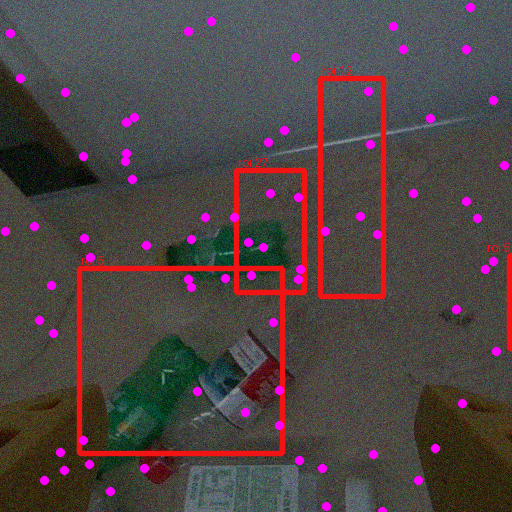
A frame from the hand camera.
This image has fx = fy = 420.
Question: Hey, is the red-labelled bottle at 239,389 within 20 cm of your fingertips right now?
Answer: No

